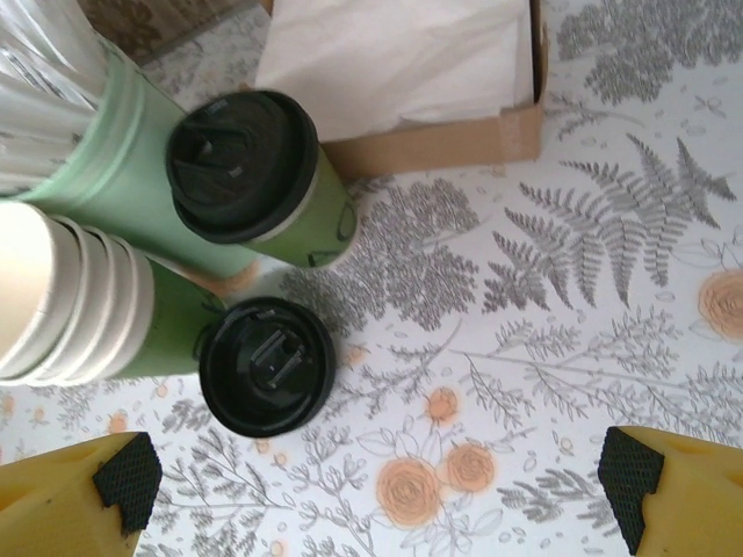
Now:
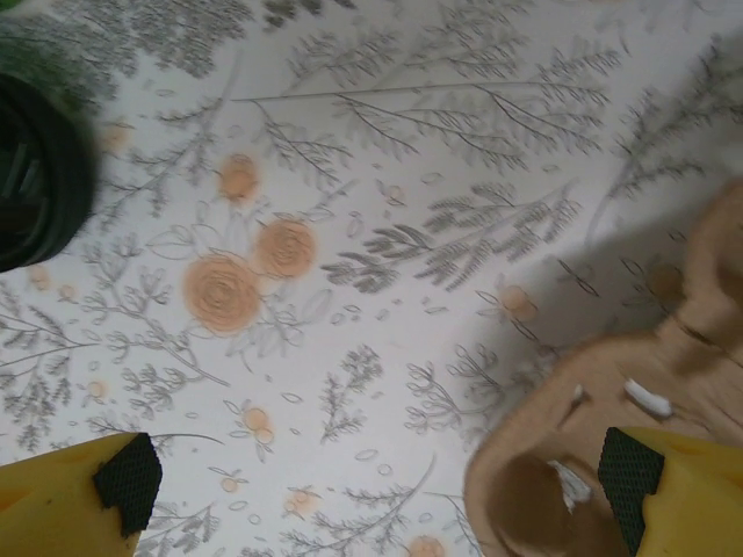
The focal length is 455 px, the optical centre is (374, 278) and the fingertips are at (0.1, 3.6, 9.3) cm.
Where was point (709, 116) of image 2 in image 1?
out of view
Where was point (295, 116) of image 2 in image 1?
[494, 371]
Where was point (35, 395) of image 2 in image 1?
[222, 540]
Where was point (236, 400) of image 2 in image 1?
out of view
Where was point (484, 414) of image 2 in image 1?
out of view
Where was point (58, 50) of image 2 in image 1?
[331, 292]
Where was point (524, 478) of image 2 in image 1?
out of view
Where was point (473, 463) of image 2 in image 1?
out of view
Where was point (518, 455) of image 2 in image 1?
out of view
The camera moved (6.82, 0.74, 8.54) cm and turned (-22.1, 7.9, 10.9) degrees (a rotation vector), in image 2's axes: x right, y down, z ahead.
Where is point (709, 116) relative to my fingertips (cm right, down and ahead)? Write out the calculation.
In image 1: out of view, so can't triangulate
Estimated depth ≈ 16.7 cm
Right of the camera ≈ 12.5 cm
Down from the camera ≈ -6.0 cm
Offset = (right, down, depth) − fingertips = (12.5, -6.0, 16.7) − (0.1, 3.6, 9.3) = (12.4, -9.6, 7.4) cm
Would the fingertips close on that exact spot? no
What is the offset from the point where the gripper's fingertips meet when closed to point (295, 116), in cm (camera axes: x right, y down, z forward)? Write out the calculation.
In image 1: (494, 371)
Lens distortion: small
Without the rotation = (494, 371) rotated by (22.1, -7.9, -10.9) degrees = (427, 176)
Disparity in x = 427 − 295 = 132 px
Pixels from centre = 427 − 374 = 53 px
Depth = (focal length × move right − pixels from centre × move ahead) ÷ disparity = (455 × 6.82 − 53 × 8.54) ÷ 132 = (3103.1 − 452.62) ÷ 132 = 2650.48 ÷ 132 = 20.1 cm
Right of the camera = (x − centre x) × depth ÷ focal length = (295 − 374) × 20.1 ÷ 455 = -3.5 cm
Down from the camera = (y − centre y) × depth ÷ focal length = (116 − 278) × 20.1 ÷ 455 = -7.2 cm
Offset = (right, down, depth) − fingertips = (-3.5, -7.2, 20.1) − (0.1, 3.6, 9.3) = (-3.6, -10.8, 10.8) cm
Would the fingertips close on that exact spot? no
